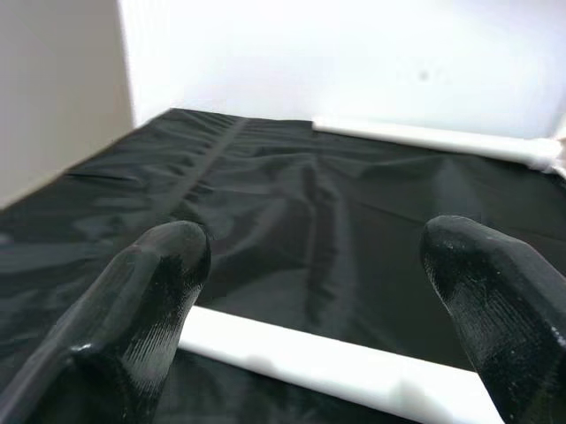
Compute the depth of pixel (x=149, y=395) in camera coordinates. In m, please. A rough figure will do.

Approximately 0.07 metres

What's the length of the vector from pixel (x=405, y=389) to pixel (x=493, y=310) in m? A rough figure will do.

Approximately 0.16 metres

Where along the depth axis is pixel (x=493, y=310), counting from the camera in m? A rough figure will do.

Approximately 0.07 metres

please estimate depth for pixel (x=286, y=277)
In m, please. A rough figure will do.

Approximately 0.31 metres

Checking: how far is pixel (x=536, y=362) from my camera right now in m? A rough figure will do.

Approximately 0.06 metres

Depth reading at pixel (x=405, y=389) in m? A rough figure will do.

Approximately 0.21 metres

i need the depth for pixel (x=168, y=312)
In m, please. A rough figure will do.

Approximately 0.07 metres

